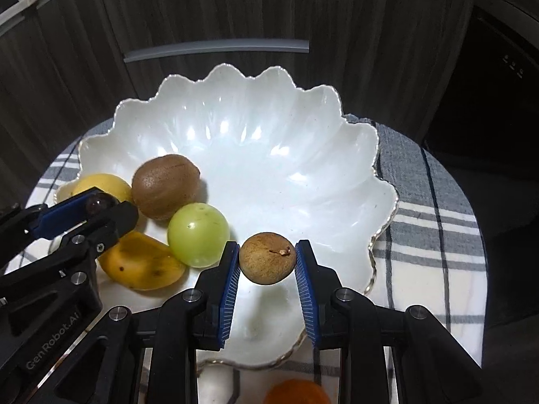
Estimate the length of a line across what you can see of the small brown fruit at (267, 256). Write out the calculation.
Actual size: about 2.5 cm
Endpoints: (267, 232), (267, 285)
Size in the image = 285 - 232 = 53 px
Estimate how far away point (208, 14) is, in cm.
53.4
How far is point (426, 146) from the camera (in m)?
0.690
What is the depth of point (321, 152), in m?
0.229
